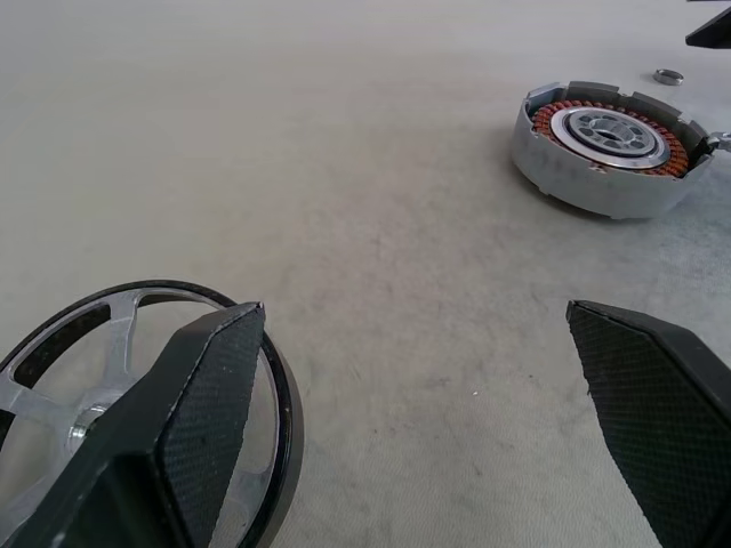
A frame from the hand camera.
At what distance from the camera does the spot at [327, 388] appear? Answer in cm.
11.4 cm or so.
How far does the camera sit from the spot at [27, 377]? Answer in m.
Looks like 0.093 m.
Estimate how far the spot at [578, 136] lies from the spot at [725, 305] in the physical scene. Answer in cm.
7.7 cm or so.
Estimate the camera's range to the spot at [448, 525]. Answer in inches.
Close to 3.6 in.
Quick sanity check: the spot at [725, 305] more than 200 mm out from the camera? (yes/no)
No.
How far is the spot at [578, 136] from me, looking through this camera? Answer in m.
That's 0.169 m.
